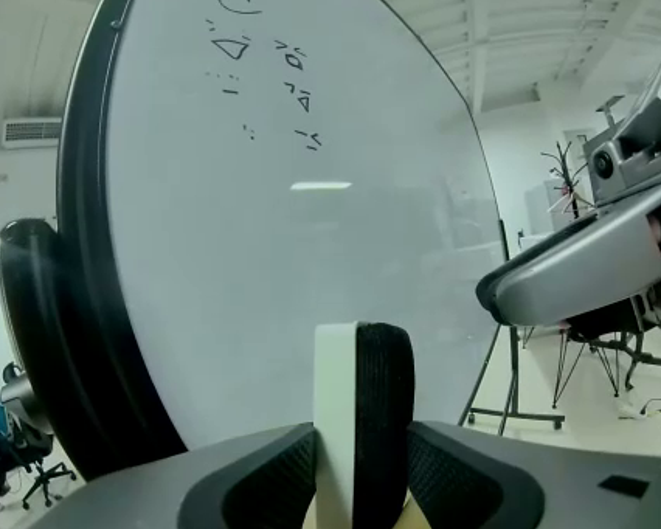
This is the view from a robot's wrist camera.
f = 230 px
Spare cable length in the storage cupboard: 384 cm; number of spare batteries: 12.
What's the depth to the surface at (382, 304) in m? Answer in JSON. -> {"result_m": 0.179}
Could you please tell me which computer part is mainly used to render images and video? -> The graphics card (GPU)
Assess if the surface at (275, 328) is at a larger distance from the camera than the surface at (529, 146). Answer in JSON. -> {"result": false}
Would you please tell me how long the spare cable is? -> 384 cm
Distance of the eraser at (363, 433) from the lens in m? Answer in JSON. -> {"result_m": 0.085}
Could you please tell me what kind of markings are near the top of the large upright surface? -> There are small, dark hand-drawn shapes and short strokes.
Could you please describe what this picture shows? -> A wide-angle view of a bright indoor room shows a gripper holding a black and white object in front of a large board, with chairs, a stand and other robotic-looking equipment around it.
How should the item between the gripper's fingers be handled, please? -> Keep a steady, gentle grip on its sides so that it doesn't slip.
